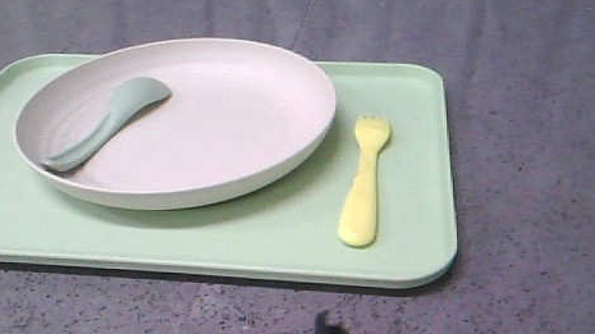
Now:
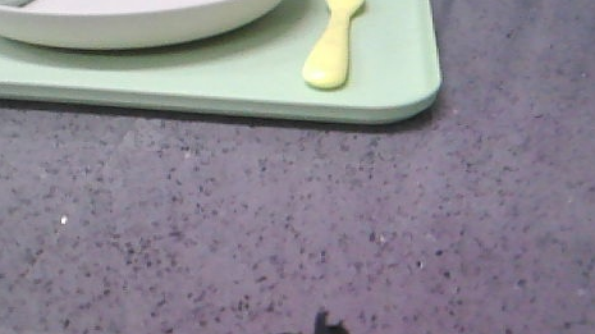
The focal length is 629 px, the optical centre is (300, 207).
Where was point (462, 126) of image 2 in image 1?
[477, 286]
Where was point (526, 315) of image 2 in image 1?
out of view
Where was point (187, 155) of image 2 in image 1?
[245, 327]
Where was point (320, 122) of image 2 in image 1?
[354, 284]
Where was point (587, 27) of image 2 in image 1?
[593, 155]
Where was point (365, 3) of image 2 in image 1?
[391, 134]
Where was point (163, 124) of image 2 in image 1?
[222, 290]
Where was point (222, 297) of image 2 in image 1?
out of view
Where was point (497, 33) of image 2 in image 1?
[509, 166]
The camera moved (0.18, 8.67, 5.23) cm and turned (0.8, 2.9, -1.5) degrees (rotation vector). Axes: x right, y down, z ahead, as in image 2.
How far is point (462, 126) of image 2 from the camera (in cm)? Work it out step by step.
In image 1: (477, 286)
Lens distortion: small
With the camera's turn undone = (477, 286) rotated by (-0.8, -2.9, 1.5) degrees = (441, 298)
Shift in y = 298 - 126 = 172 px
Pixels from centre = 298 - 207 = 91 px
Depth = (focal length · move down - pixels from centre · move ahead) / shift = (629 · 8.67 - 91 · 5.23) / 172 = (5453.43 - 475.93) / 172 = 4977.5 / 172 = 28.9 cm
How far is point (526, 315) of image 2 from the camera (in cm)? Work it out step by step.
In image 1: out of view, so can't triangulate
Depth ≈ 19.3 cm
